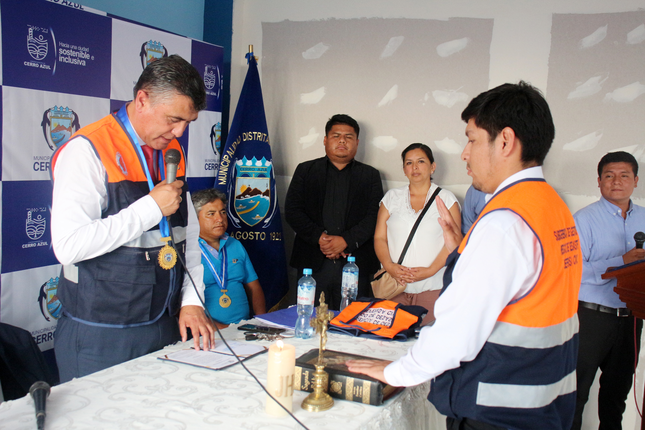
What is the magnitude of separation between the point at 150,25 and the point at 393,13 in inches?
73.3

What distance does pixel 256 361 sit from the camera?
1.62 metres

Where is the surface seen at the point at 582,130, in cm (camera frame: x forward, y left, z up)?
(327, -176, 57)

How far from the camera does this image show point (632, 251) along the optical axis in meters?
2.61

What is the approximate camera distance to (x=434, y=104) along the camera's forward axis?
3719mm

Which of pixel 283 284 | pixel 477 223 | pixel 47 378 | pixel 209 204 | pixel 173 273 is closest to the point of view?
pixel 477 223

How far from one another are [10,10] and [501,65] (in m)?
3.07

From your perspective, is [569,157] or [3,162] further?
[569,157]

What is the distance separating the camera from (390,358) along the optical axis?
1.74 m

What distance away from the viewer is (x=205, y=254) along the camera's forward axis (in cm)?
303

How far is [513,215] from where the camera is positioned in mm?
1171

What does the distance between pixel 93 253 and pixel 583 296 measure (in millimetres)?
2549

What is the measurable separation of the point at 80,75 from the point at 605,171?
125 inches

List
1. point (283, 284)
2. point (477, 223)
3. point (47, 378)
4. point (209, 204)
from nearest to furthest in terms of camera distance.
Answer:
1. point (477, 223)
2. point (47, 378)
3. point (209, 204)
4. point (283, 284)

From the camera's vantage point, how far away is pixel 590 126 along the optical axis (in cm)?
325

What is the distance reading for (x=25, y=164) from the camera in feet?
8.60

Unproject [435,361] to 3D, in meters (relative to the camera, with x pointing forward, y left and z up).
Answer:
(1.19, -0.28, -0.36)

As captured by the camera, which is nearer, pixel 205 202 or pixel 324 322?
pixel 324 322

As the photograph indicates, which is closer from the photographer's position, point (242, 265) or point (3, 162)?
point (3, 162)

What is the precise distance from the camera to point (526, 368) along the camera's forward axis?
120 centimetres

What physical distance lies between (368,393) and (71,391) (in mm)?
812

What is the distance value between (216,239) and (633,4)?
3.13 meters

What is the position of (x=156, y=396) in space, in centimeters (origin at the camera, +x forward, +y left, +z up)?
(132, 45, -49)
